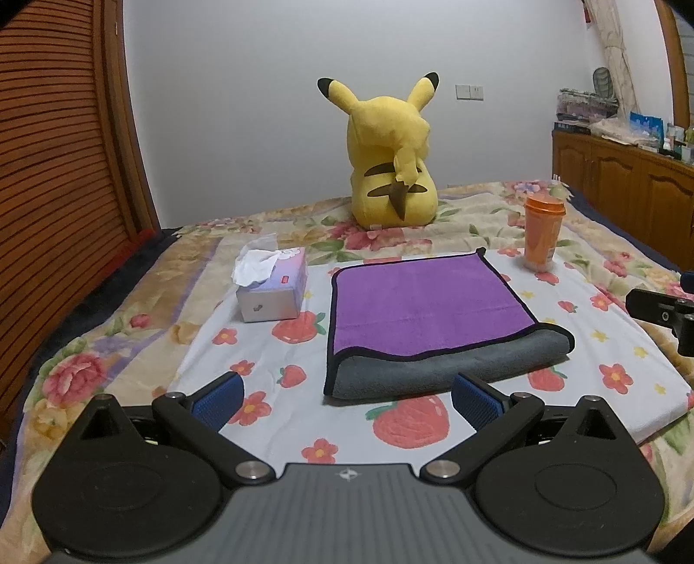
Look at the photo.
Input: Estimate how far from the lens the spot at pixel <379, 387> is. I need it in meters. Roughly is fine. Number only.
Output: 0.33
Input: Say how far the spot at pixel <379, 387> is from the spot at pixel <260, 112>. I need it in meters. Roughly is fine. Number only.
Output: 1.69
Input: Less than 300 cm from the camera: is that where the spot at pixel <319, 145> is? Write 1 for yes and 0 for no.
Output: 1
